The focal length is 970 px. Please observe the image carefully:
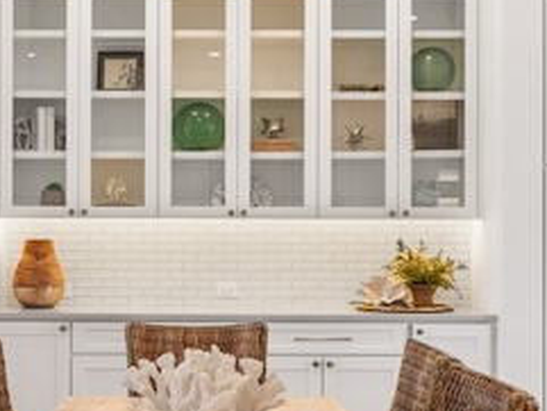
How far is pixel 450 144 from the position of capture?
190 inches

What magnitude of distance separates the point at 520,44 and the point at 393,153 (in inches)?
30.5

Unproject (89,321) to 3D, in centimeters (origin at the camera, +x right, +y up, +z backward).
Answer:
(-86, -54, -443)

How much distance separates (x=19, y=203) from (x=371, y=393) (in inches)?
76.5

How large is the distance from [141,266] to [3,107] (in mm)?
1066

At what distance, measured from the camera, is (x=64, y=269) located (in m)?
4.98

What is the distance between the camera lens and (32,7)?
15.6 feet

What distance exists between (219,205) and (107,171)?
58 cm

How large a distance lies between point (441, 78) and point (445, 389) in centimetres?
288

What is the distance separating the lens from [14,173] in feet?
15.5

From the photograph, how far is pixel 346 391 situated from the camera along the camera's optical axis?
176 inches

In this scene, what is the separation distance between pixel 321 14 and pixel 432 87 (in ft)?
2.15

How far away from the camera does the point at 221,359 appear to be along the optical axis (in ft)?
6.79

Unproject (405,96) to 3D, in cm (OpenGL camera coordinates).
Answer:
(64, 53, -480)

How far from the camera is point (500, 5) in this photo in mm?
4525

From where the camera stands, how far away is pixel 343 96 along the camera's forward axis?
15.8 ft

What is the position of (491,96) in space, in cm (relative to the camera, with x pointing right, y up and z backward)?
(103, 51, -467)

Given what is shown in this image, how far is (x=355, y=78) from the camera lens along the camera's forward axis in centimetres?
483
